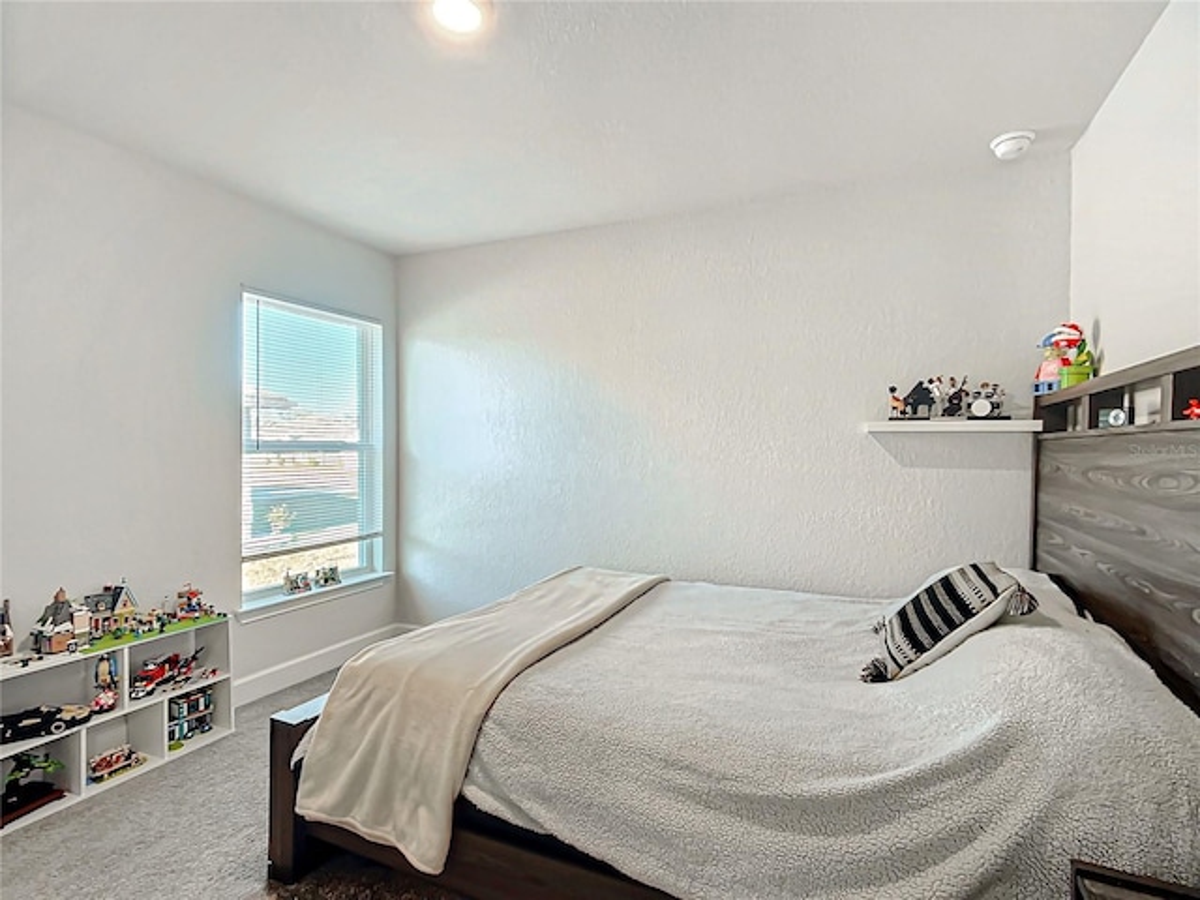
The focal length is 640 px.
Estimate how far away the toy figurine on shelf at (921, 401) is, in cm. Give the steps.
Opposite edges: (920, 380), (920, 418)
Actual size ≈ 17.2 cm
Size in the image = 418 - 380 = 38 px
Depth = focal length · actual size / size in the image = 640 · 17.2 / 38 = 289.7 cm
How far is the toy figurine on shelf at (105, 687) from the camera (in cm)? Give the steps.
Opposite edges: (110, 653), (102, 714)
Actual size ≈ 23.7 cm
Size in the image = √((110 - 102)² + (714 - 653)²) = 62 px
Depth = focal length · actual size / size in the image = 640 · 23.7 / 62 = 244.6 cm
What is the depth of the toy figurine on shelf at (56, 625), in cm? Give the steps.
Opposite edges: (59, 588), (59, 652)
Actual size ≈ 24.3 cm
Size in the image = 652 - 588 = 64 px
Depth = focal length · actual size / size in the image = 640 · 24.3 / 64 = 243.0 cm
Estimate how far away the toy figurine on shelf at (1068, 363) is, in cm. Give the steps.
Opposite edges: (1064, 322), (1064, 388)
Actual size ≈ 24.9 cm
Size in the image = 388 - 322 = 66 px
Depth = focal length · actual size / size in the image = 640 · 24.9 / 66 = 241.5 cm
